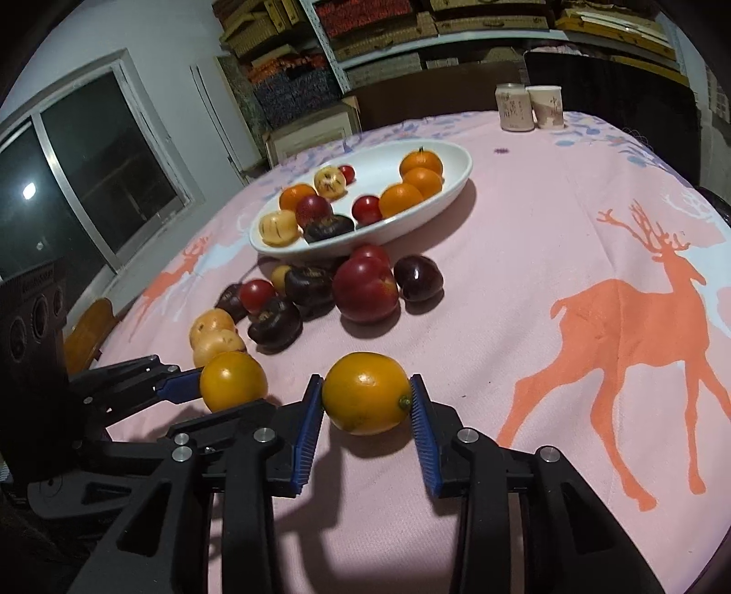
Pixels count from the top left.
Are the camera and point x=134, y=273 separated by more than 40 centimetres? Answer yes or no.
Yes
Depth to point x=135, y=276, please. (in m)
About 0.970 metres
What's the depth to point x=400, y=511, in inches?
About 3.7 inches
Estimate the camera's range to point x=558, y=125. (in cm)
About 33.5 centimetres
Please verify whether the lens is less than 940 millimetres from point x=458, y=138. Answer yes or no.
Yes
